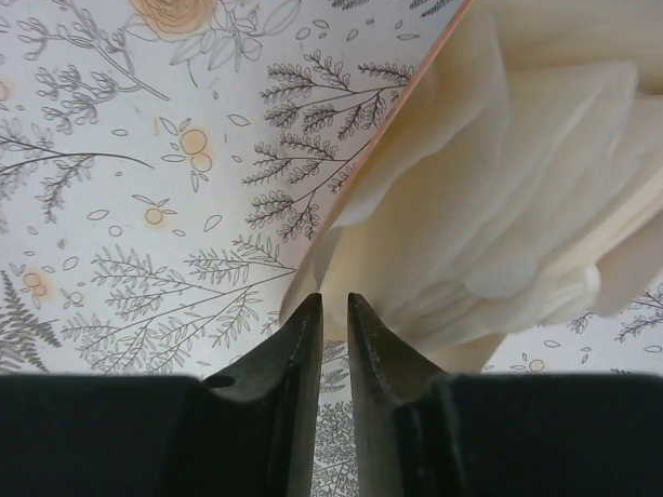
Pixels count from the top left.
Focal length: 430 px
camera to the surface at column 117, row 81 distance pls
Roughly 19.4cm from the viewpoint.
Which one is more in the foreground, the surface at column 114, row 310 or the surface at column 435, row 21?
Pretty sure it's the surface at column 435, row 21.
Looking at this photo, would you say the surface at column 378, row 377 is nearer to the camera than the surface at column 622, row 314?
Yes
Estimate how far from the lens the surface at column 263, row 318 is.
I'd estimate 22.1cm.
